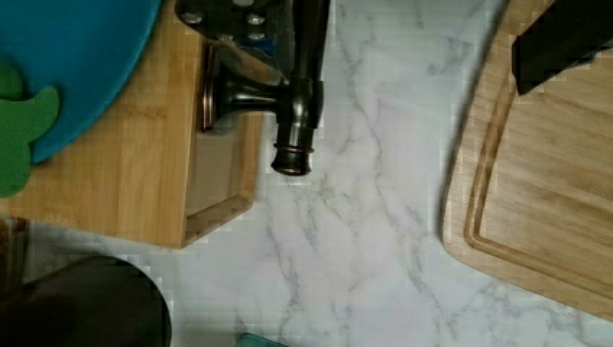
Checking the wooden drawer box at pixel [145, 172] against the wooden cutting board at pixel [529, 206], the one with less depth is the wooden drawer box.
